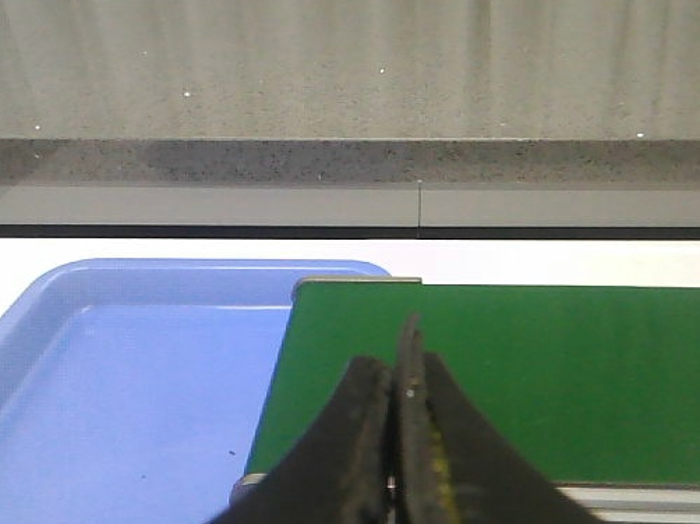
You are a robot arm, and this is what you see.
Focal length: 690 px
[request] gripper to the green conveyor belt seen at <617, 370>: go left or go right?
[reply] right
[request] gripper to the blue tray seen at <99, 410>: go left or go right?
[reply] left
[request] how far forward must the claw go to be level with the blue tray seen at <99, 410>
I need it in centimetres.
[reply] 26.2
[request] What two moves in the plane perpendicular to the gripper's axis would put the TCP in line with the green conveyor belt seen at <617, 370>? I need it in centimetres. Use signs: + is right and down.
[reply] (11.7, 11.1)
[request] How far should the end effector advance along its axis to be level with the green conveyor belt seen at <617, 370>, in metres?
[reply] 0.207
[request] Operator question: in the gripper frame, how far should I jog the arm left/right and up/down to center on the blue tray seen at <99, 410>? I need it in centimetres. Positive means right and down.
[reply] (-17.3, 16.9)
